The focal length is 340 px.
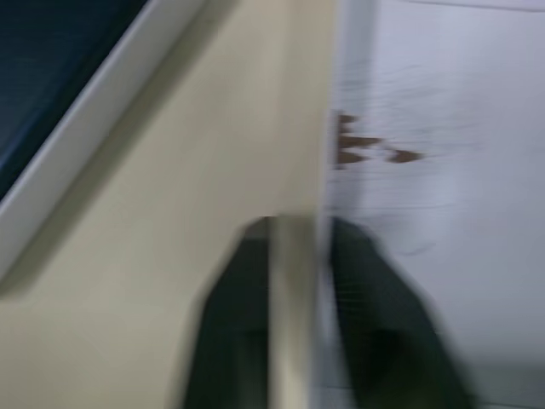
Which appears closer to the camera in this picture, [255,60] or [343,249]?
[343,249]

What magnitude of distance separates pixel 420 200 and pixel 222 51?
0.081 metres

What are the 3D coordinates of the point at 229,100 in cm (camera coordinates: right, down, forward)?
(-1.3, -3.5, 11.1)

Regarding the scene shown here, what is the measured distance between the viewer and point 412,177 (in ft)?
0.344

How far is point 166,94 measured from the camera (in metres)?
0.111

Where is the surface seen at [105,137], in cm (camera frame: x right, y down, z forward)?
(-5.3, -2.2, 10.8)

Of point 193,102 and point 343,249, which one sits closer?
point 343,249

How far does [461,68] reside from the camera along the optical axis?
10.7cm

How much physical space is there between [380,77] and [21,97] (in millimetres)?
103

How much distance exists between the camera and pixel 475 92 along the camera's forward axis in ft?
0.350

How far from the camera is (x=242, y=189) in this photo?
0.109 meters

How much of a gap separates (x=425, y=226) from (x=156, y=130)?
92 mm

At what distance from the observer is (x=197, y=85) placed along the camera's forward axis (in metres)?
0.112

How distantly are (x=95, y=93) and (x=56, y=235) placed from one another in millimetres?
52

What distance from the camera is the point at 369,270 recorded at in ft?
0.237

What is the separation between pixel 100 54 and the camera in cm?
9.0

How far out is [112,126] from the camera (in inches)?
4.25

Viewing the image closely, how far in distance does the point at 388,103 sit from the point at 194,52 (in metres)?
0.066

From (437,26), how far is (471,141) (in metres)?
0.038

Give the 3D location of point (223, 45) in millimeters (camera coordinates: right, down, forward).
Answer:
(-15, -53, 112)
